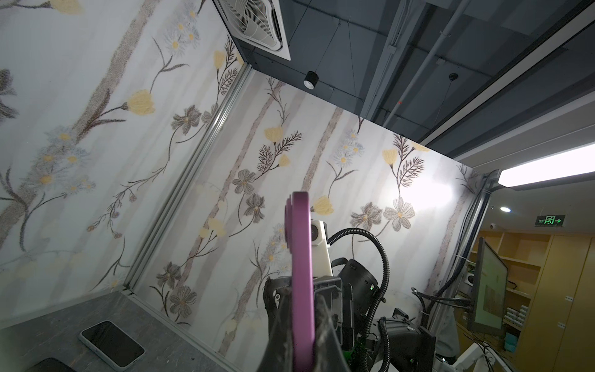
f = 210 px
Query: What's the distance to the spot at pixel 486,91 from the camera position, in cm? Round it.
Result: Close to 176 centimetres.
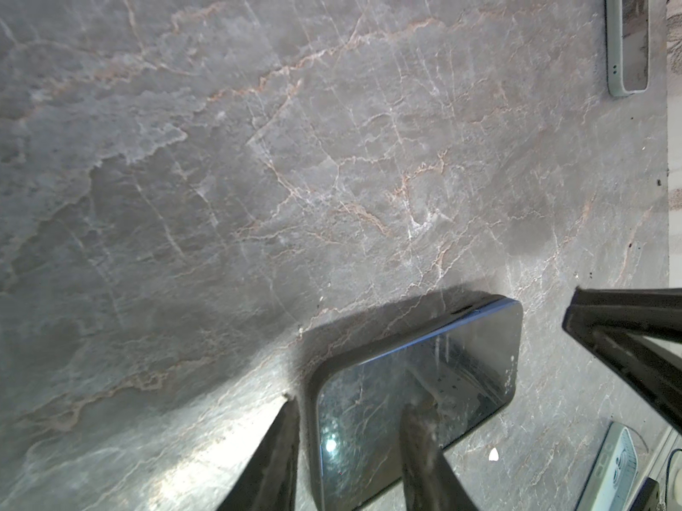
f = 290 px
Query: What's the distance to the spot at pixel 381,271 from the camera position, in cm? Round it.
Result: Close to 15 centimetres.
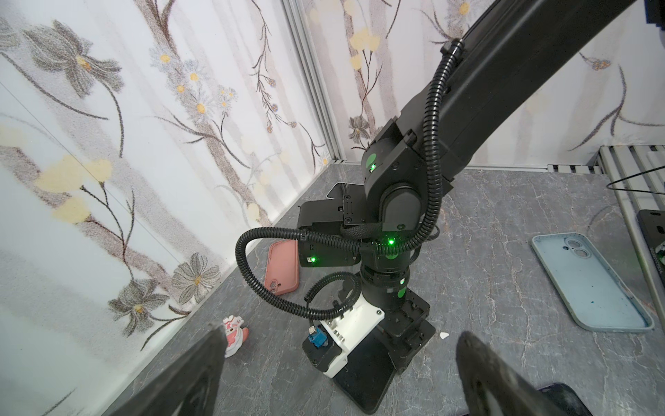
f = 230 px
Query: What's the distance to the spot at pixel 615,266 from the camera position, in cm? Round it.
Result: Close to 34 centimetres.
